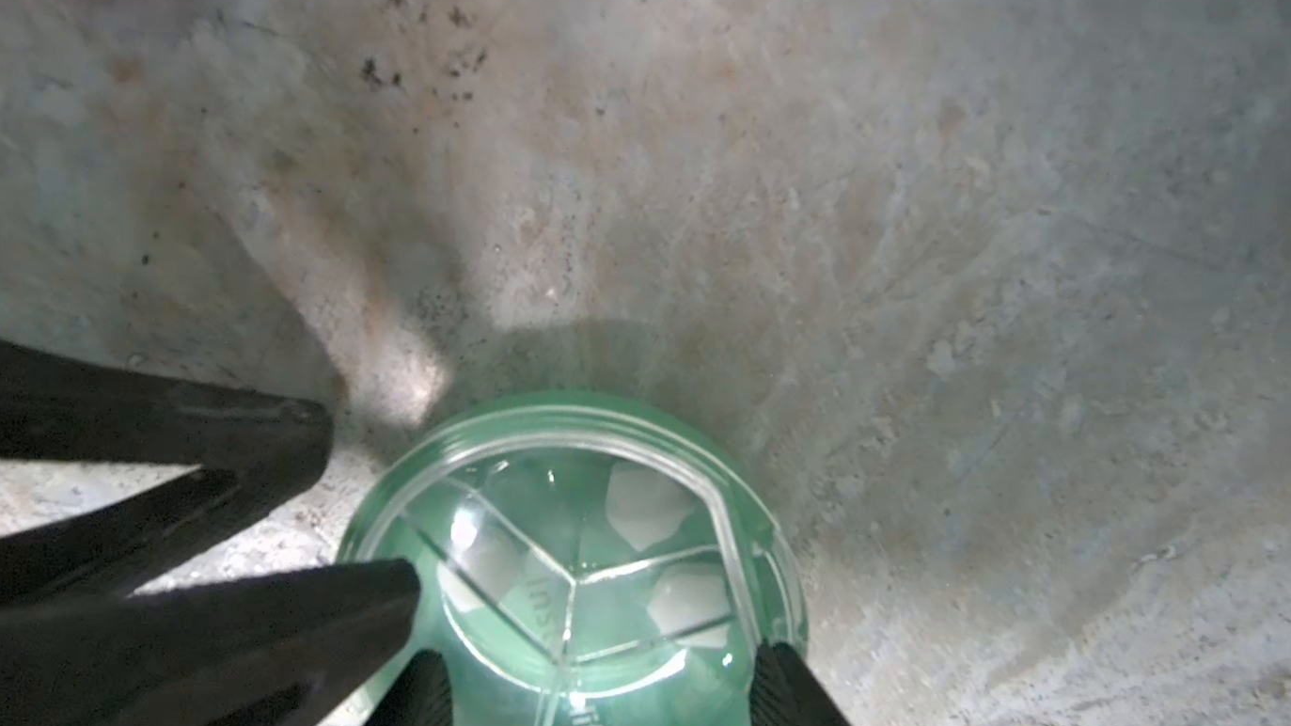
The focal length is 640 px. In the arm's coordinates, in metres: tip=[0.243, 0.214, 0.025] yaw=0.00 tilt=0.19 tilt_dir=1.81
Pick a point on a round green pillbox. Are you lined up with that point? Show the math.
Round green pillbox: pixel (576, 544)
Where the gripper would land: (588, 600)
Offset right in the image: about -0.002 m
Offset up in the image: about 0.010 m
Image right, in the arm's axes = (cos(yaw), sin(yaw)) = (cos(0.00), sin(0.00)) = (1.000, 0.000)
Image up, in the arm's axes = (-sin(yaw), cos(yaw)) = (0.000, 1.000)
Move = offset right * image right + offset up * image up = -0.002 * (1.000, 0.000) + 0.010 * (0.000, 1.000) = (-0.002, 0.010) m
Goal = tip + move = (0.243, 0.214) + (-0.002, 0.010) = (0.241, 0.224) m
Distance to move = sqrt((-0.002)^2 + 0.010^2) = 0.010 m
Lined up (within 0.02 m)? 0.010 < 0.02, so yes
